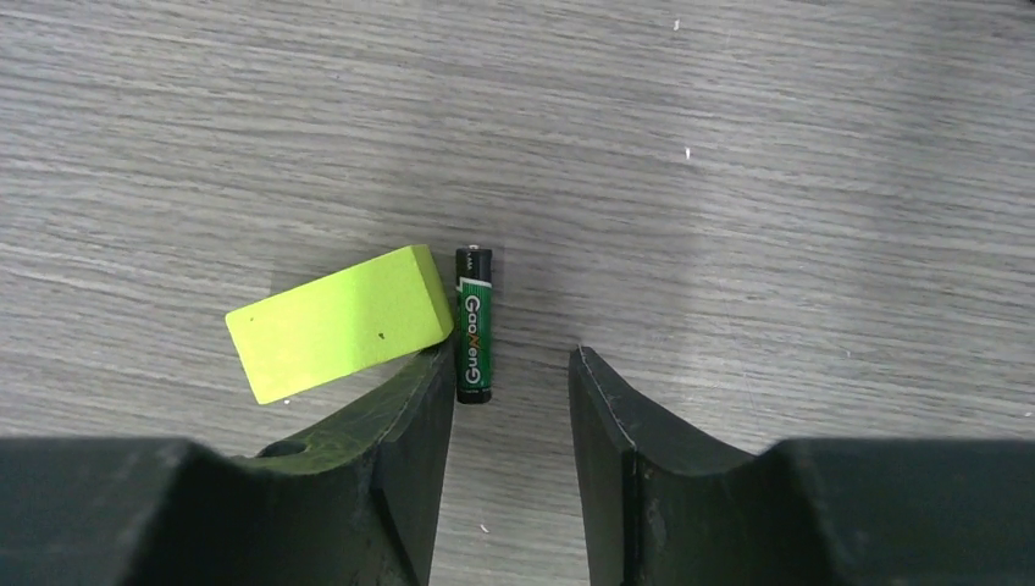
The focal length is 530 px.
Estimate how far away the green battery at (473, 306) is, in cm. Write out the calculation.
Actual size ≈ 4.2 cm
Opposite edges: (473, 245), (474, 403)
Size in the image = √((474 − 473)² + (403 − 245)²) = 158 px
Depth = focal length × actual size / size in the image = 530 × 4.2 / 158 = 14.1 cm
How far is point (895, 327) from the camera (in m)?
0.15
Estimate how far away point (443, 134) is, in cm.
14.4
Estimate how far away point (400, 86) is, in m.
0.14
